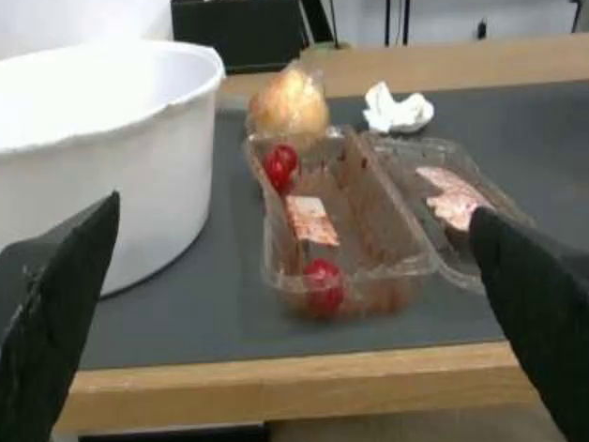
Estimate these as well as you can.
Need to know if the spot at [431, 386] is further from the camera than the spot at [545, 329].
Yes.
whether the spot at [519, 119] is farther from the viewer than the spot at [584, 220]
Yes.
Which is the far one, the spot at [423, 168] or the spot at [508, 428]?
The spot at [508, 428].
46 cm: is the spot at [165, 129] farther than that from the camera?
No.
